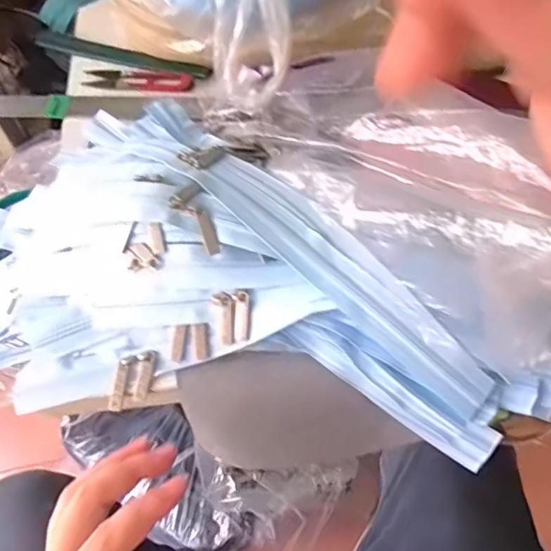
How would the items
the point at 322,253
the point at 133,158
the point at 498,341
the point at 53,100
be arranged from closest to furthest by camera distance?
1. the point at 498,341
2. the point at 322,253
3. the point at 133,158
4. the point at 53,100

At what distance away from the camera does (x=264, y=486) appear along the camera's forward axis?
77.8 centimetres

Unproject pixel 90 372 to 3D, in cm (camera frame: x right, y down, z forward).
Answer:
(-14.1, 7.4, 39.3)

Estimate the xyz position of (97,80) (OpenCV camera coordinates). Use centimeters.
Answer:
(-19.1, -20.9, 55.2)

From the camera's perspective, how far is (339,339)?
0.373 meters

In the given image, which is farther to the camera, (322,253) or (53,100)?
(53,100)

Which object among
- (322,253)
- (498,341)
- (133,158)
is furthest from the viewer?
(133,158)

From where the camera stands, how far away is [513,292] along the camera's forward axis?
321mm

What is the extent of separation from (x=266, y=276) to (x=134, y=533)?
18.9 cm

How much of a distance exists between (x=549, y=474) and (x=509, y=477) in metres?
0.602

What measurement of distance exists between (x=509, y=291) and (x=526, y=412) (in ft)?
0.321

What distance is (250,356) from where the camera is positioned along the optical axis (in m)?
0.392

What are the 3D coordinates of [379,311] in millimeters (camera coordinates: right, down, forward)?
(72, 25, 357)

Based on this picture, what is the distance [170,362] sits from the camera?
1.270ft

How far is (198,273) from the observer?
38.2 centimetres

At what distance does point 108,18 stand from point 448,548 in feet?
2.192

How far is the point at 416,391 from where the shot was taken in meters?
0.363

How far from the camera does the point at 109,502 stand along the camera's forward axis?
288 mm

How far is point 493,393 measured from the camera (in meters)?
0.363

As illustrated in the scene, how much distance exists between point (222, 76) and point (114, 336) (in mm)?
219

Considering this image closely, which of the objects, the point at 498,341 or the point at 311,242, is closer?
the point at 498,341

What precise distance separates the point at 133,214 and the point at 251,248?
92 mm

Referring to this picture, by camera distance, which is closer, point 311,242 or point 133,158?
point 311,242
